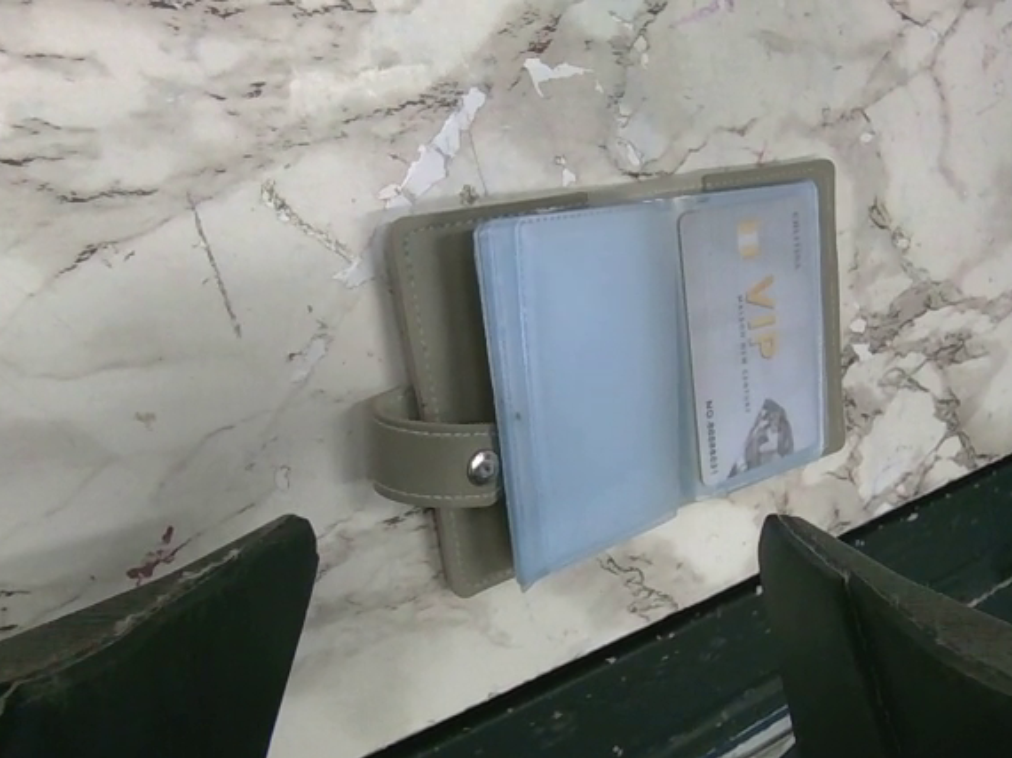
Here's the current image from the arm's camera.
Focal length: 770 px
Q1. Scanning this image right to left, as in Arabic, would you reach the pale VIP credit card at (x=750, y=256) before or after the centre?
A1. before

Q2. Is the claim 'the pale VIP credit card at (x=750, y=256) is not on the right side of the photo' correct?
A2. no

